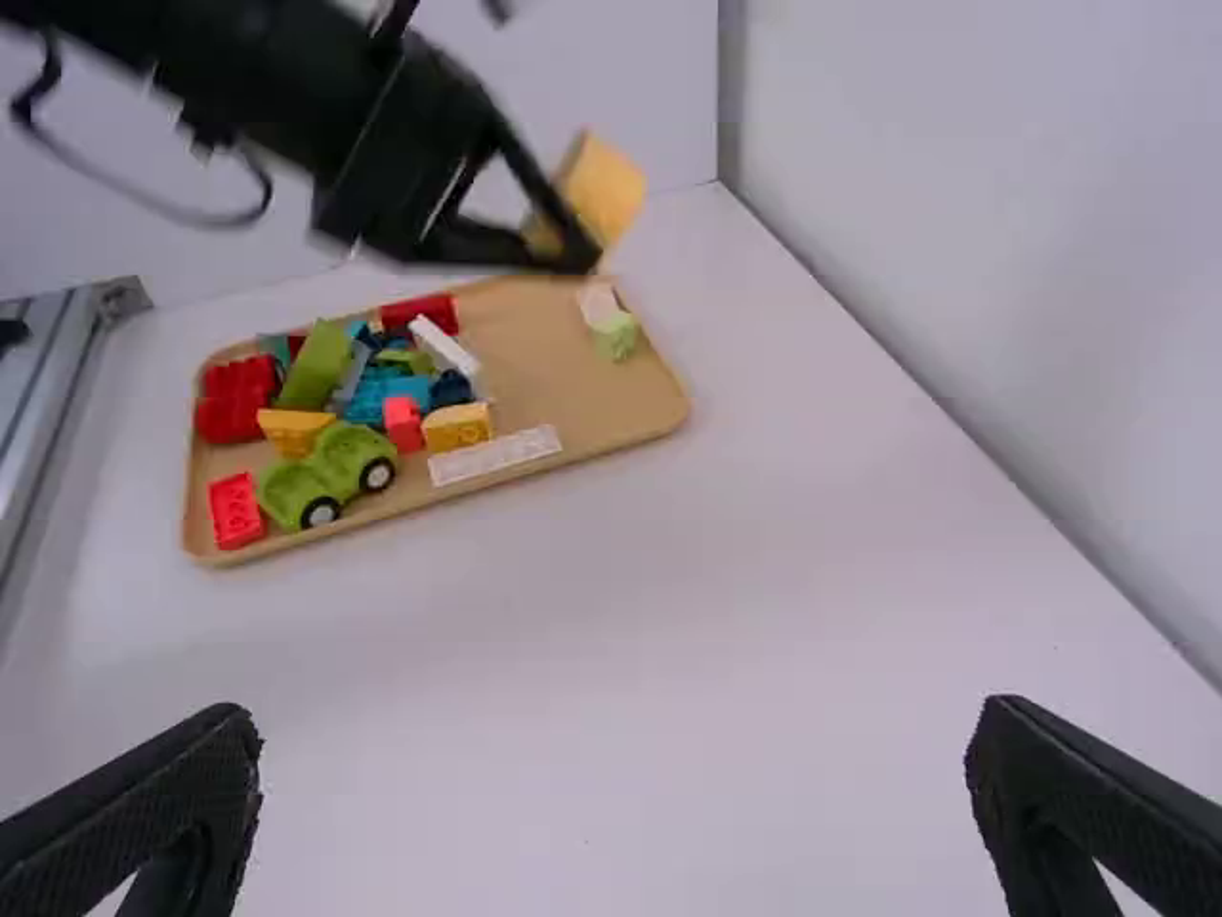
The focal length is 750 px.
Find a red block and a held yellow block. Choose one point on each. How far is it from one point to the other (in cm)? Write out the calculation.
Red block: at (233, 511), depth ~ 52.7 cm
Held yellow block: at (606, 186), depth ~ 29.3 cm
Difference across the image ~ 30.1 cm
Depth difference = 52.7 - 29.3 = 23.4 cm
Straight-line distance = sqrt(difference across the image**2 + depth difference**2) = sqrt(30.1**2 + 23.4**2) = 38.1 cm
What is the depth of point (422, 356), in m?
0.62
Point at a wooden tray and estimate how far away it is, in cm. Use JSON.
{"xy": [573, 411], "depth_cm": 58.9}
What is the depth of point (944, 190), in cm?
53.8
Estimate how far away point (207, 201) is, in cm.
70.7
